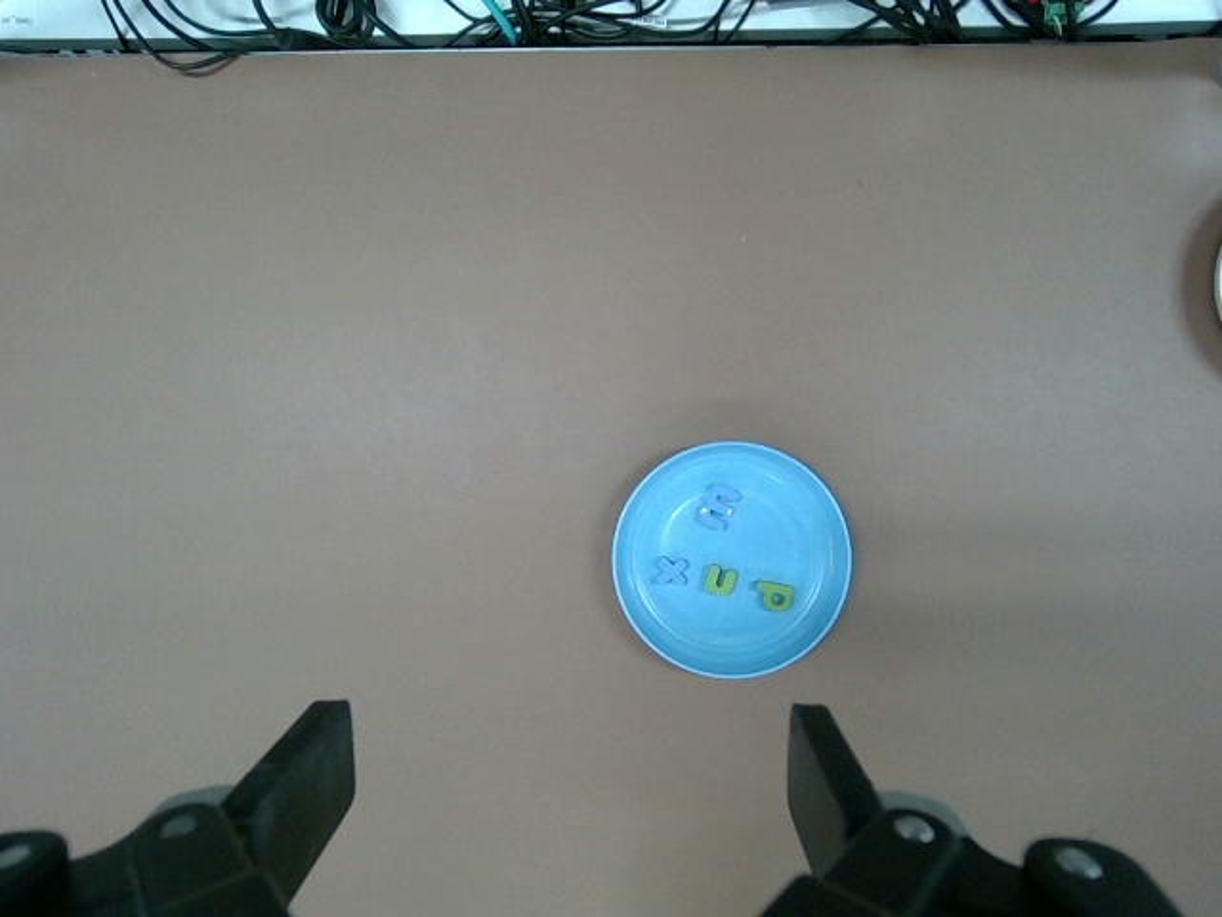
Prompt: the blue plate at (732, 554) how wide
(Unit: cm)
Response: Around 19.9 centimeters.

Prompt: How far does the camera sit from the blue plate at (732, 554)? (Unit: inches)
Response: Around 25.3 inches.

